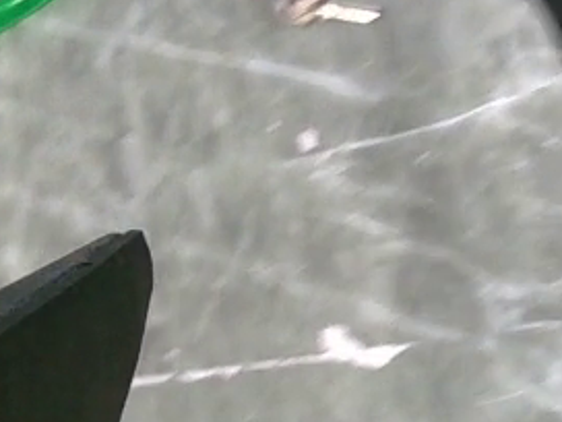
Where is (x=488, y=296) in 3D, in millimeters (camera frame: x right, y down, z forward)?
(77, 32, 322)

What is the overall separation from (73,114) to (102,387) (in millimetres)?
270

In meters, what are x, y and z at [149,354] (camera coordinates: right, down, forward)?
(-0.048, 0.055, 0.361)

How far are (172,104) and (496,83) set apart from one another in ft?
0.439

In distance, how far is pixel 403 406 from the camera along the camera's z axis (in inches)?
12.81

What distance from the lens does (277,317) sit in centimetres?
34.7

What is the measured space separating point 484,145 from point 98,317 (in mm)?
227

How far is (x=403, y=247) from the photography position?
336mm

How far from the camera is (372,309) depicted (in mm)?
336

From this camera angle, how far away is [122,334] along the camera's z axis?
0.469ft

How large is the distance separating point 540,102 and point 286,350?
134mm

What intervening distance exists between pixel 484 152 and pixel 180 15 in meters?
0.144

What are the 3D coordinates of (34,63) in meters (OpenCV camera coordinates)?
(-0.103, -0.064, 0.405)

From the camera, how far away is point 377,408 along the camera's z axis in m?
0.328

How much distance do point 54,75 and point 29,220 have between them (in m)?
0.062

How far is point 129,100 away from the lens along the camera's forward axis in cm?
38.6

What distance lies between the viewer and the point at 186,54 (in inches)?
15.05

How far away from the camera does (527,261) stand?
0.320 meters
